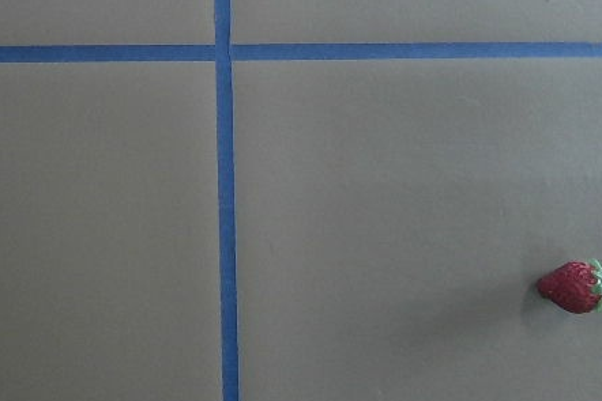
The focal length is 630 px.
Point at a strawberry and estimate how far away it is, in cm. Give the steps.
Location: (574, 286)
Edge pixels: (570, 263), (573, 311)
Apparent size = √((573 - 570)² + (311 - 263)²) = 48 px
Actual size ≈ 2.9 cm
Depth = focal length · actual size / apparent size = 630 · 2.9 / 48 = 38.1 cm
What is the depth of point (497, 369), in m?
0.400
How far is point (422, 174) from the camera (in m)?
0.395
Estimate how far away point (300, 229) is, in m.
0.389
